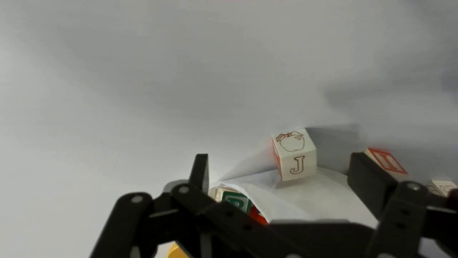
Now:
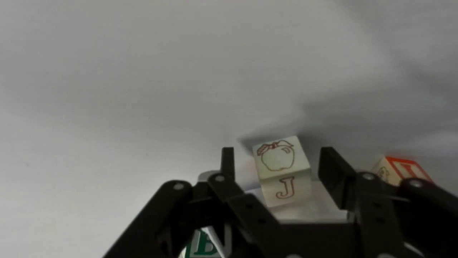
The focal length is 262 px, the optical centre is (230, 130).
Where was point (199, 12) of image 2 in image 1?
[249, 38]
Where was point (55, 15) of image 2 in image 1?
[155, 36]
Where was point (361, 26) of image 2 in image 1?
[353, 52]
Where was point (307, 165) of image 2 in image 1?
[314, 148]
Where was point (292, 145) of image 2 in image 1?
[302, 135]
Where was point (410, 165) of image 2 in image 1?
[386, 155]
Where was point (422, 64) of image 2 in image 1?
[393, 79]
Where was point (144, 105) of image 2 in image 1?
[200, 100]
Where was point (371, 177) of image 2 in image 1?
on the gripper
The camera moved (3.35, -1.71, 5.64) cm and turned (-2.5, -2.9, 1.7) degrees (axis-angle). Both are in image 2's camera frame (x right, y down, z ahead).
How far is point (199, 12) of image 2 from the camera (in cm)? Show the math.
Match in image 1: (249, 38)
Lens distortion: small
With the camera's turn undone = (249, 38) rotated by (2.5, 2.9, -1.7) degrees = (260, 24)
Shift in x = 260 - 199 = 61 px
Pixels from centre = 260 - 230 = 30 px
Depth = (focal length * move right - pixels from centre * move ahead) / shift = (262 * 3.35 - 30 * 5.64) / 61 = (877.7 - 169.2) / 61 = 708.5 / 61 = 11.6 cm
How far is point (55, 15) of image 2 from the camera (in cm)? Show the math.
Match in image 1: (155, 36)
Lens distortion: small
With the camera's turn undone = (155, 36) rotated by (2.5, 2.9, -1.7) degrees = (165, 26)
Shift in x = 165 - 55 = 110 px
Pixels from centre = 165 - 230 = -65 px
Depth = (focal length * move right - pixels from centre * move ahead) / shift = (262 * 3.35 - (-65) * 5.64) / 110 = (877.7 - (-366.6)) / 110 = 1244.3 / 110 = 11.3 cm
